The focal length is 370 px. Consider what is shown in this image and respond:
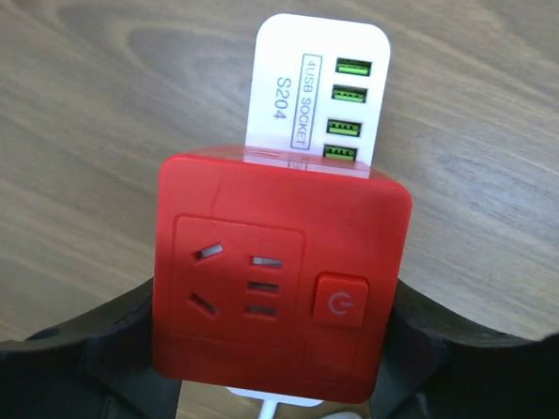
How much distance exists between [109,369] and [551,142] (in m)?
0.185

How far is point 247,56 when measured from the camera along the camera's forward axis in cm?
16.7

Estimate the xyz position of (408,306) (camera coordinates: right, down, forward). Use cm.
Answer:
(3.1, 2.4, 8.9)

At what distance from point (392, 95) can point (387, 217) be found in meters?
0.098

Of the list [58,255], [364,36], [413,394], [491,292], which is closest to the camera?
[413,394]

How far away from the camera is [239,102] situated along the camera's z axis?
0.560 ft

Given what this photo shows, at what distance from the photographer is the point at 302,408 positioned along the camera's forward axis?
0.195 metres

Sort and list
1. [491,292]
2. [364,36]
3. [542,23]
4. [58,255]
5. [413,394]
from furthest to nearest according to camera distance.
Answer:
[58,255], [491,292], [542,23], [364,36], [413,394]

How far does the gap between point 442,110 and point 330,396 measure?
128 millimetres

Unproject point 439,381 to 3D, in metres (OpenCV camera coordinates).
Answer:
(0.027, 0.029, 0.061)

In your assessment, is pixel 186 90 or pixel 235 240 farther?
pixel 186 90

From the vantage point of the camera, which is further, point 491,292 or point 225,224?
point 491,292

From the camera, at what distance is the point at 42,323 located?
204mm

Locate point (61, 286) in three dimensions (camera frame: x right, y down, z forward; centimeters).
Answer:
(-11.6, 4.1, 19.8)

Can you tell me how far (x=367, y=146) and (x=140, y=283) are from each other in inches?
5.25

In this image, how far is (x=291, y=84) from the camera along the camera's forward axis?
13.6cm

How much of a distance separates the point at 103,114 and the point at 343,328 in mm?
153

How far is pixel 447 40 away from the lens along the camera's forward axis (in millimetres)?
156

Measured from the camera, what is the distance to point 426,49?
15.8cm

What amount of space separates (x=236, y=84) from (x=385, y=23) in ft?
0.229

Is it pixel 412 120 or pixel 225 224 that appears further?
pixel 412 120

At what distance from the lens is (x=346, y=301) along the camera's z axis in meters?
0.087

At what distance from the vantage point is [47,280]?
0.651 ft
